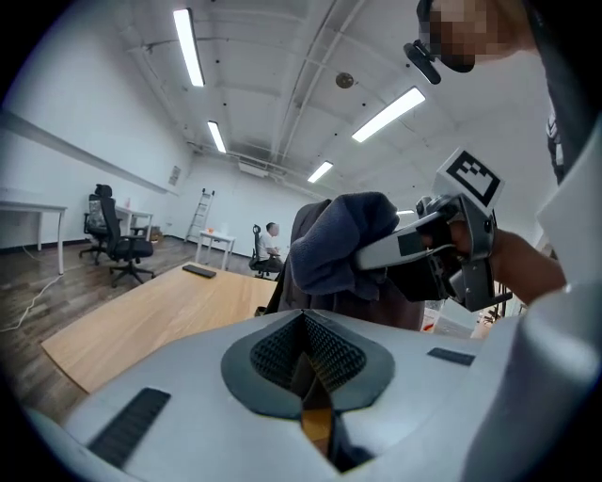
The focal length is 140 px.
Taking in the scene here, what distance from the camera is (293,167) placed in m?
4.437

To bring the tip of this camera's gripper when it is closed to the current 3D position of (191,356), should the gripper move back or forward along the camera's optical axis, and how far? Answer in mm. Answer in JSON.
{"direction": "back", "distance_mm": 63}

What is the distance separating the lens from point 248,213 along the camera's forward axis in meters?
4.519

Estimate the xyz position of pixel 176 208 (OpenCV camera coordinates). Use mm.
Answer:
(-4164, -1082, 3776)

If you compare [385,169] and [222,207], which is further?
[222,207]

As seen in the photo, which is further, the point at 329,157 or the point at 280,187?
the point at 280,187

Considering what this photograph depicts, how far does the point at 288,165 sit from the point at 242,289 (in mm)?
4661

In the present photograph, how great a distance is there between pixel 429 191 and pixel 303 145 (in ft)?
13.881

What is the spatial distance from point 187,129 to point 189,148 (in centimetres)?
78.7

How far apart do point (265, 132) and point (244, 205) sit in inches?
92.74

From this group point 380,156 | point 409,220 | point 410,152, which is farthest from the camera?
point 409,220

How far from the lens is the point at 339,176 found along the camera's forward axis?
15.977 feet

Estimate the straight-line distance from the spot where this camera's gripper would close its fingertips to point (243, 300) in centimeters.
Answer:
53.8

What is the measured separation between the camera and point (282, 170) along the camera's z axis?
423.6 centimetres

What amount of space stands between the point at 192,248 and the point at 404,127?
6071 mm

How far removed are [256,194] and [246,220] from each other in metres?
0.950

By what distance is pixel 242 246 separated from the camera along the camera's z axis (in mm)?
4502

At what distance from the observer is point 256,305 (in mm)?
540

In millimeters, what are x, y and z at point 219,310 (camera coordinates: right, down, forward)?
(-283, 239, 423)

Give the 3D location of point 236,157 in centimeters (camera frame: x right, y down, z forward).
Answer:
(-204.5, -262.2, 387.8)

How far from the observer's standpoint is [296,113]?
7.724ft

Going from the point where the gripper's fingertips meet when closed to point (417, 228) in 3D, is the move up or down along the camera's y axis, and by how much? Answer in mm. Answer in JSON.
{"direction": "up", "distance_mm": 65}

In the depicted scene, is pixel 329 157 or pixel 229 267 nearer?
pixel 229 267

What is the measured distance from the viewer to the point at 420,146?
88.16 inches

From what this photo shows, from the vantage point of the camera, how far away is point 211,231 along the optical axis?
2394mm

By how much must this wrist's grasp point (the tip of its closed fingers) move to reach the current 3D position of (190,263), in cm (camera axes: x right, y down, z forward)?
(-66.6, 7.8, 60.4)

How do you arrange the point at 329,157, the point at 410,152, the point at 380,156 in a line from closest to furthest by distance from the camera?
the point at 410,152 → the point at 380,156 → the point at 329,157
